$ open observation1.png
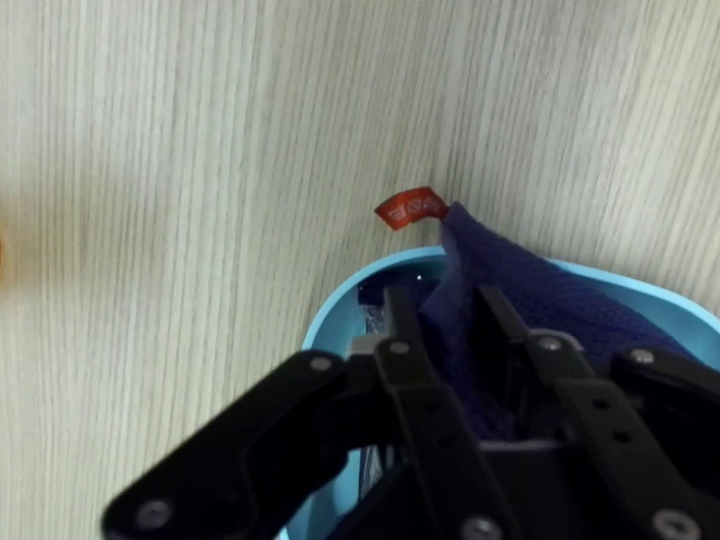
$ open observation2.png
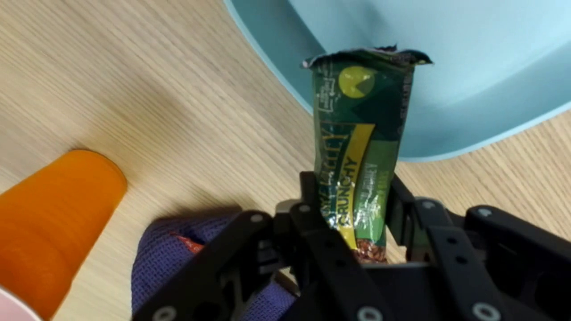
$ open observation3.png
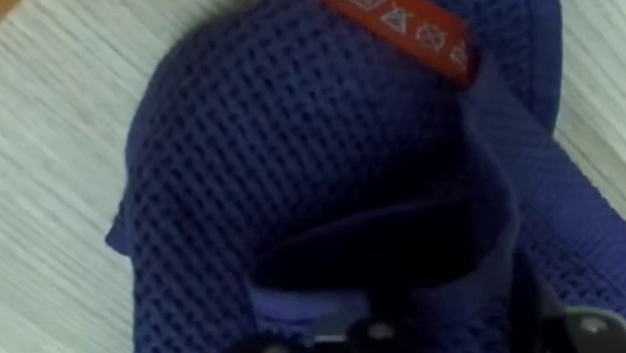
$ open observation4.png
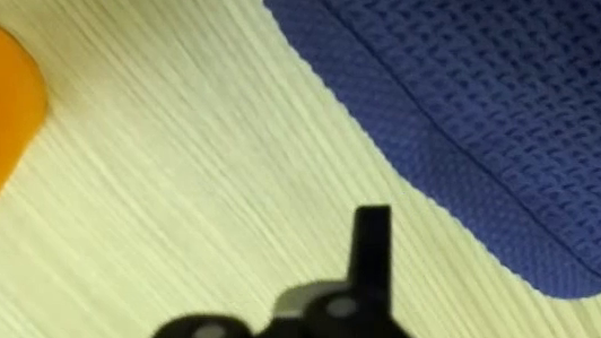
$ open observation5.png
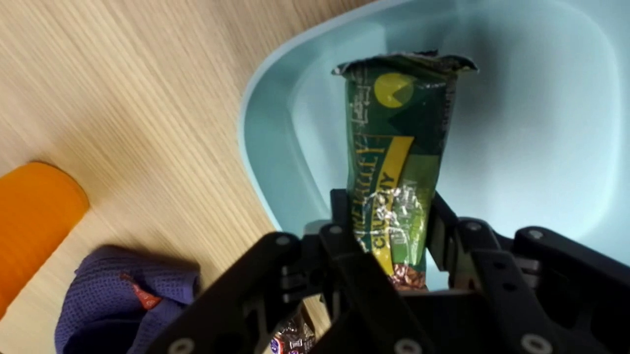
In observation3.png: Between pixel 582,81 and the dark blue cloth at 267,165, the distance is 92 mm.
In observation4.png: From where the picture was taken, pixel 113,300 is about 371 mm away.
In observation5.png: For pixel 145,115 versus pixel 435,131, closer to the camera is pixel 435,131.
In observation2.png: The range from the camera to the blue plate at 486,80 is 186 mm.
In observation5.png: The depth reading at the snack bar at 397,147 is 130 mm.
